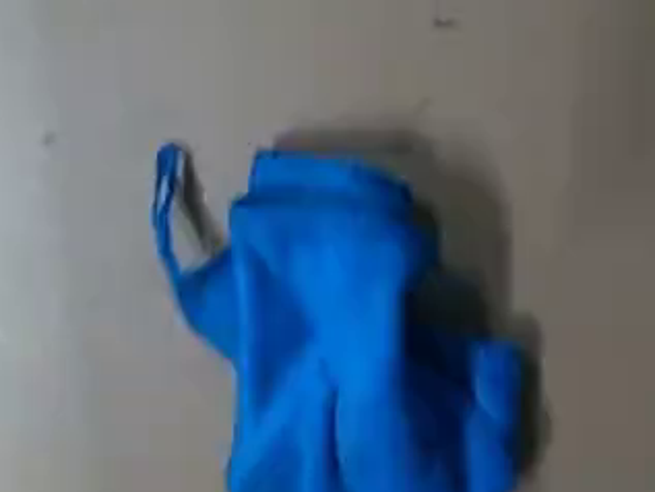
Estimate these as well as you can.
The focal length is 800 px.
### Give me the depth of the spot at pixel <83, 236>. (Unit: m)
0.293

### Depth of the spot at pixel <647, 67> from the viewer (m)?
0.259

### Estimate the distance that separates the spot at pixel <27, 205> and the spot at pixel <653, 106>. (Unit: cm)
22.0

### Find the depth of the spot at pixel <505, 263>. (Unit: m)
0.284

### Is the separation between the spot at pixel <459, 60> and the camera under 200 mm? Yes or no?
No.

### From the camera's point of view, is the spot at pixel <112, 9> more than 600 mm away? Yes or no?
No.

